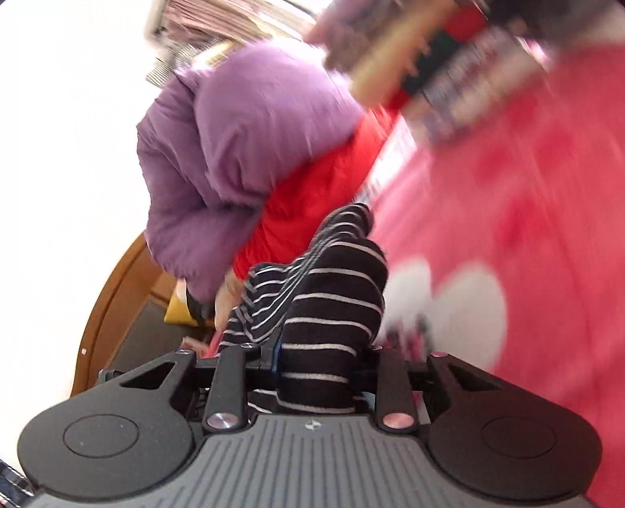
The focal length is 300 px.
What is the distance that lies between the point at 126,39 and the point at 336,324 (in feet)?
9.542

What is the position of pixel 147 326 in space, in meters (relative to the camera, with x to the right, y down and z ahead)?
(-0.720, 0.310, 1.140)

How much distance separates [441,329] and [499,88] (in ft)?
0.860

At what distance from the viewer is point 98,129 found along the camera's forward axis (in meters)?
1.466

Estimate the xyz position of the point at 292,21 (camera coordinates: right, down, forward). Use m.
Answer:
(-0.131, -1.552, 1.541)

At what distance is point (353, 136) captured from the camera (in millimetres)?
618

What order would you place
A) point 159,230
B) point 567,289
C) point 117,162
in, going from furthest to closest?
point 117,162, point 159,230, point 567,289

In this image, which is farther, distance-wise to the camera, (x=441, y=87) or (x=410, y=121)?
(x=410, y=121)

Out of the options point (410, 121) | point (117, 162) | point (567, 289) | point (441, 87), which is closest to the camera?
point (567, 289)

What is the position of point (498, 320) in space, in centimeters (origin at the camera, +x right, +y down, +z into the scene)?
(10.8, 3.8, 14.6)

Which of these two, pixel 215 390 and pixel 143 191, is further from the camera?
pixel 143 191

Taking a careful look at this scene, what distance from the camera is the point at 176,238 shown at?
81.6 centimetres

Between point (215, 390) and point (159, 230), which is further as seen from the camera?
point (159, 230)

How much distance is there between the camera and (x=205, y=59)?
163.8cm

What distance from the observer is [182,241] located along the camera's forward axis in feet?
2.651

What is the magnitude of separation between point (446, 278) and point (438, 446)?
0.182 metres

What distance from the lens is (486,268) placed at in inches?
6.98

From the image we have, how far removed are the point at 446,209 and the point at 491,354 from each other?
0.157 m

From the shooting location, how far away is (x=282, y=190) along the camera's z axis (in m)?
0.647

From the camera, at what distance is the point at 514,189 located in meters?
0.183

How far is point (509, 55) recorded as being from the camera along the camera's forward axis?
21.0 cm

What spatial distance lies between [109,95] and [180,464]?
239.9 centimetres

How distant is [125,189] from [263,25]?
145.6 centimetres
